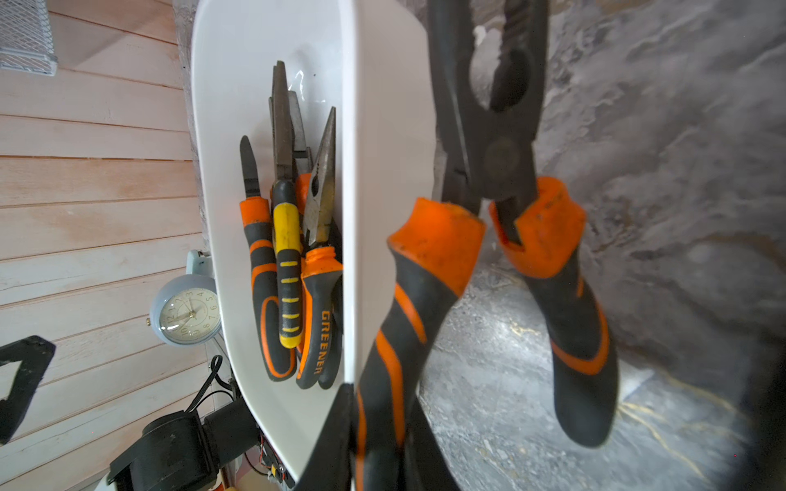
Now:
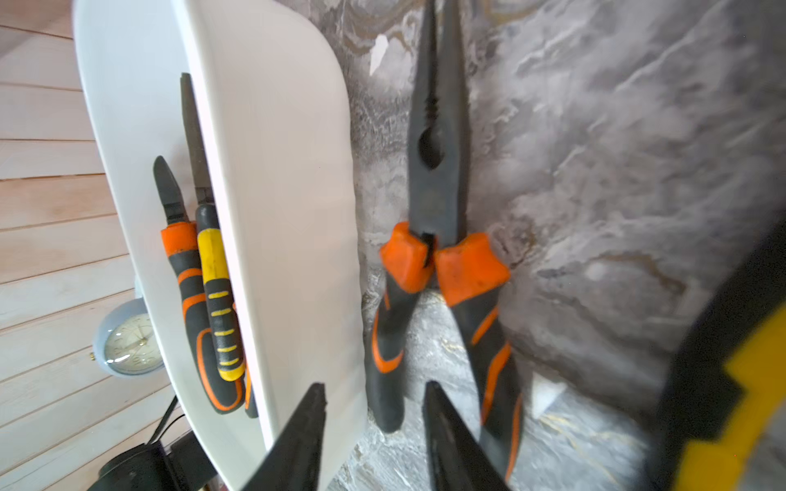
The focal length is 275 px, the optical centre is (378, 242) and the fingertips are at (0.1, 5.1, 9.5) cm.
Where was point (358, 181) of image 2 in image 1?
[437, 165]
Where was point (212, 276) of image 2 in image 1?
[285, 246]
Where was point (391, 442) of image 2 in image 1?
[439, 429]
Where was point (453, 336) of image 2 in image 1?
[524, 319]
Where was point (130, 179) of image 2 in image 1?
[217, 155]
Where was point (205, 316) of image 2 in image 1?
[272, 284]
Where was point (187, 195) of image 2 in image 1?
[262, 174]
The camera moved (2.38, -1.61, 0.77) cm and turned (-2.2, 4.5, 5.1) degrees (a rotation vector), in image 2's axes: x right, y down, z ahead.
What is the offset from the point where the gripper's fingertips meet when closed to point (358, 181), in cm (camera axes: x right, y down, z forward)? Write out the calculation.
Same point in image 1: (437, 165)
Lens distortion: small
With the camera's turn undone = (437, 165) rotated by (2.2, -4.5, -5.1) degrees = (408, 151)
Parallax in x = 408 − 358 = 50 px
Pixels from centre = 408 − 378 = 30 px
Depth = (focal length × move right − pixels from centre × move ahead) / parallax = (275 × 2.38 − 30 × 0.77) / 50 = (654.5 − 23.1) / 50 = 631.4 / 50 = 12.6 cm
Right of the camera ≈ -0.9 cm
Down from the camera ≈ -2.6 cm
From the fingertips = (right, down, depth) − fingertips = (-0.9, -2.6, 12.6) − (0.1, 5.1, 9.5) = (-1.0, -7.7, 3.1) cm
Between the fingers? no
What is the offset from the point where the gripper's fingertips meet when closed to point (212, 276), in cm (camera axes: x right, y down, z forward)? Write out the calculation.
Same point in image 1: (285, 246)
Lens distortion: small
With the camera's turn undone = (285, 246) rotated by (2.2, -4.5, -5.1) degrees = (261, 245)
Parallax in x = 261 − 212 = 49 px
Pixels from centre = 261 − 378 = -117 px
Depth = (focal length × move right − pixels from centre × move ahead) / parallax = (275 × 2.38 − (-117) × 0.77) / 49 = (654.5 − (-90.09)) / 49 = 744.59 / 49 = 15.2 cm
Right of the camera = (x − centre x) × depth / focal length = (212 − 378) × 15.2 / 275 = -9.2 cm
Down from the camera = (y − centre y) × depth / focal length = (276 − 242) × 15.2 / 275 = 1.9 cm
From the fingertips = (right, down, depth) − fingertips = (-9.2, 1.9, 15.2) − (0.1, 5.1, 9.5) = (-9.3, -3.2, 5.7) cm
Between the fingers? no
